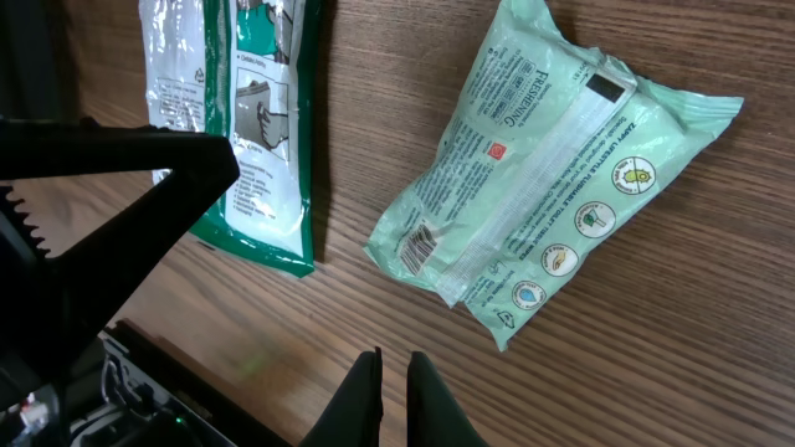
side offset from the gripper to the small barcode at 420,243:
right 0.011 meters
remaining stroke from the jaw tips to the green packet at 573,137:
0.062 meters
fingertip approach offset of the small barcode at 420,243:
0.084 meters
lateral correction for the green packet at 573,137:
right 0.059 meters
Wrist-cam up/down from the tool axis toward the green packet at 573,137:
up
